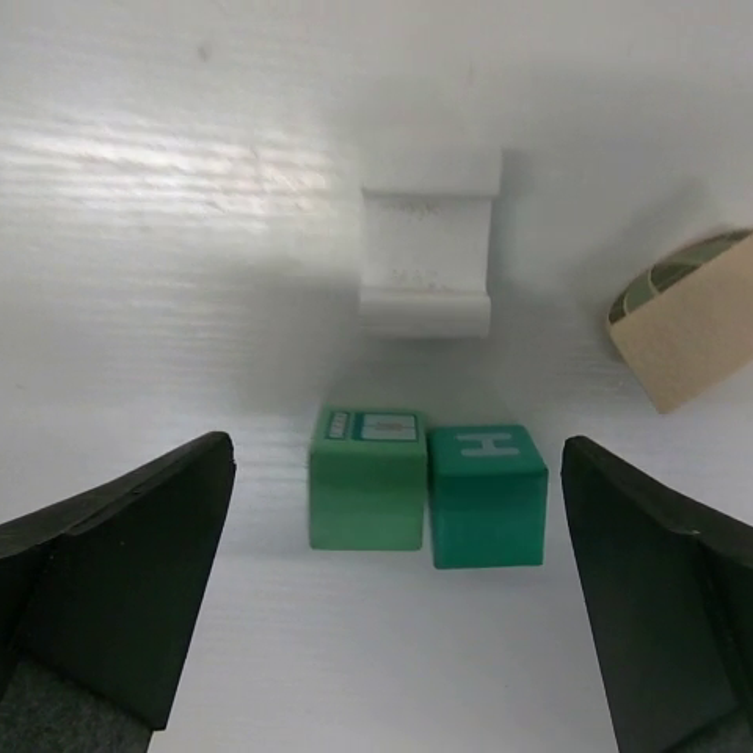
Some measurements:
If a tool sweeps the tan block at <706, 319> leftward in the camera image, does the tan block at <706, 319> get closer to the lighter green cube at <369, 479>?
Yes
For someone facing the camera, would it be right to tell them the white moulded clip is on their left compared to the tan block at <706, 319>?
No
